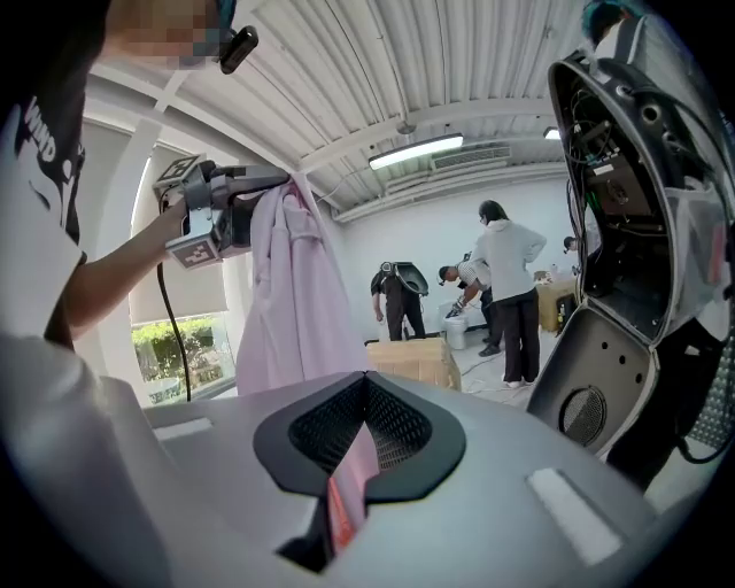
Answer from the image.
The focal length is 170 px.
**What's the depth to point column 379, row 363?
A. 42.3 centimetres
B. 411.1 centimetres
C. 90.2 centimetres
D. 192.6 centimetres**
C

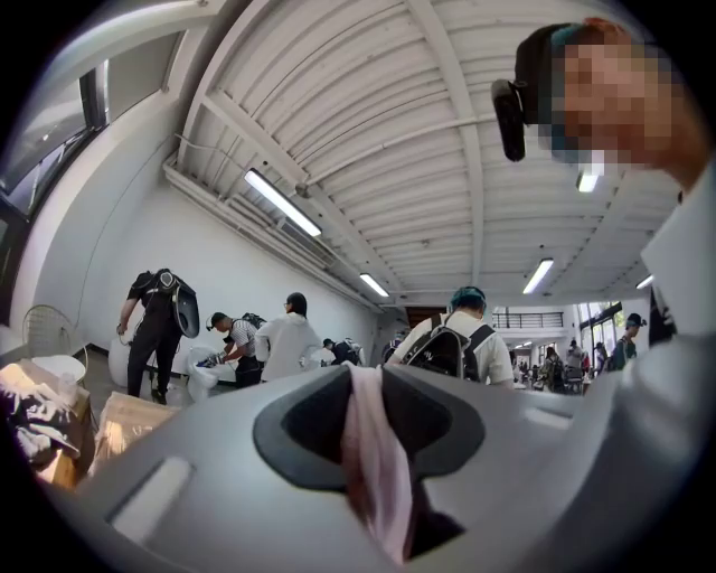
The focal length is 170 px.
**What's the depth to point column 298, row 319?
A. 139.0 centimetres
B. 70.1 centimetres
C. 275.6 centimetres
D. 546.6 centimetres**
A

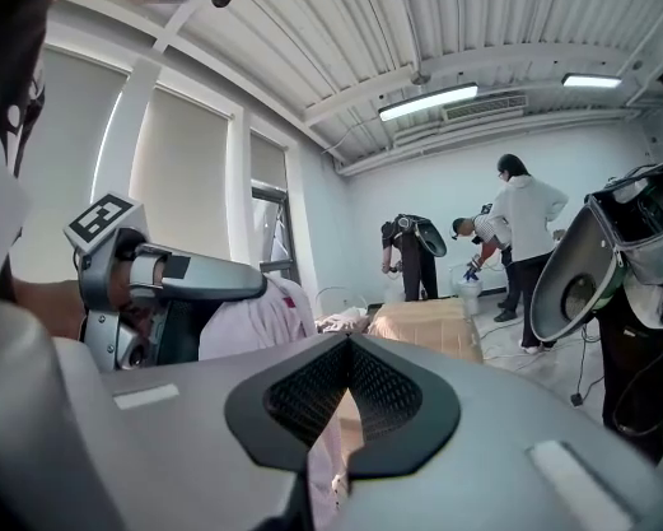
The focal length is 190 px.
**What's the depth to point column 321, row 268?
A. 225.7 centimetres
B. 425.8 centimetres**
A

